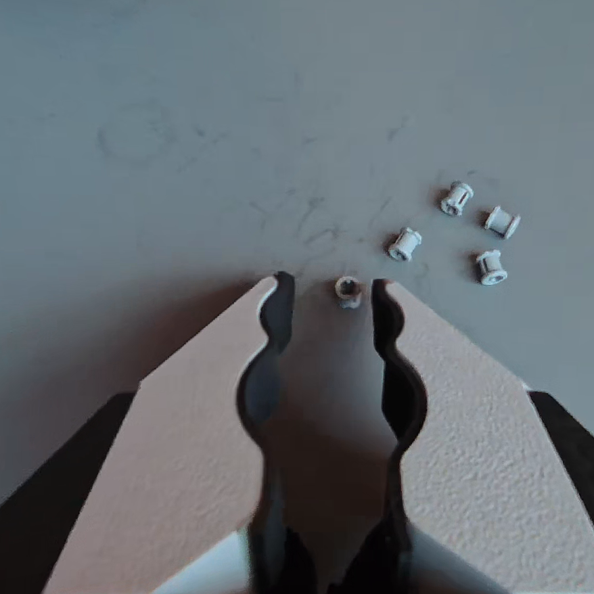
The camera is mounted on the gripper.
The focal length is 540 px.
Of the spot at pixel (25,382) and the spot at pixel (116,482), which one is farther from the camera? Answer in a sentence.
Between the spot at pixel (25,382) and the spot at pixel (116,482), the one that lies farther from the camera is the spot at pixel (25,382).
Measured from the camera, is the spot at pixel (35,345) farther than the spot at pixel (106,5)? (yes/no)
no
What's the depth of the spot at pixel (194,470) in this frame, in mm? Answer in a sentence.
The camera depth at the spot at pixel (194,470) is 79 millimeters.
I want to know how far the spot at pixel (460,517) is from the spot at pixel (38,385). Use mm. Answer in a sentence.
A string stretched from the spot at pixel (460,517) to the spot at pixel (38,385) would measure 135 millimeters.
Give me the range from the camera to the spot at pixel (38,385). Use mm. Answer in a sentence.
From the lens, the spot at pixel (38,385) is about 163 millimeters away.
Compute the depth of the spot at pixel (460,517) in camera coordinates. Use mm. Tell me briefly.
The spot at pixel (460,517) sits 69 millimeters from the camera.
